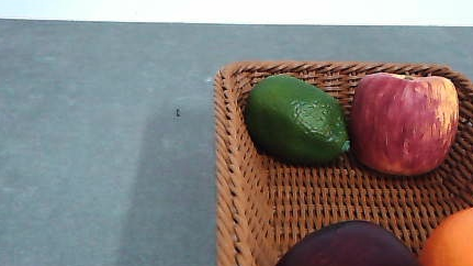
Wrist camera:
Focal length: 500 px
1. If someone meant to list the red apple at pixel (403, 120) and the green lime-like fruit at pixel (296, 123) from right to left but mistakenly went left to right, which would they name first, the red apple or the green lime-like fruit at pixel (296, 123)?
the green lime-like fruit
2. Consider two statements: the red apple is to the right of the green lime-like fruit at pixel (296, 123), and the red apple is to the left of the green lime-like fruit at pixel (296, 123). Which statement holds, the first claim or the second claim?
the first claim
